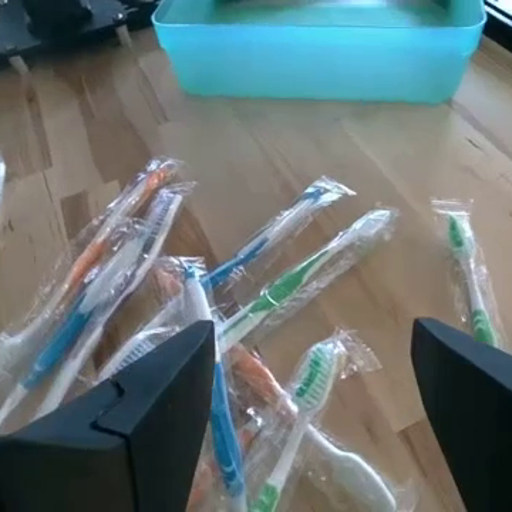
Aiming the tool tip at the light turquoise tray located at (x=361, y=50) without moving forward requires 2.0 in right and 3.1 in up.
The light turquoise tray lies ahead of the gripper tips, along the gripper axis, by 11.0 in.
